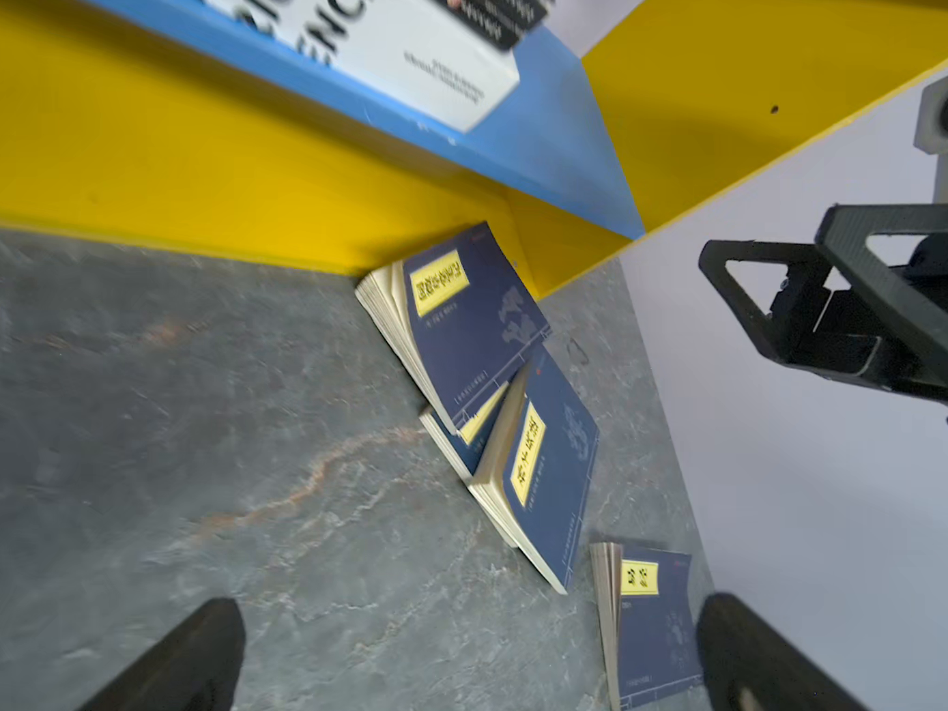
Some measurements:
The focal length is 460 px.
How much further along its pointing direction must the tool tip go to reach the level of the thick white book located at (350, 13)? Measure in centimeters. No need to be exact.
About 15 cm, forward only.
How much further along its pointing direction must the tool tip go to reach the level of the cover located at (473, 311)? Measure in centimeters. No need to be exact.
About 32 cm, forward only.
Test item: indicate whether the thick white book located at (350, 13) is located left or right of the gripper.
Going by the photo, left.
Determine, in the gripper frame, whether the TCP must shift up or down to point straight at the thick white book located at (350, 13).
It's up in the gripper's frame.
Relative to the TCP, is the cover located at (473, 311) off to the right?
Yep
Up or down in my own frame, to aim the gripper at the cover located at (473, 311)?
It's down in the gripper's frame.
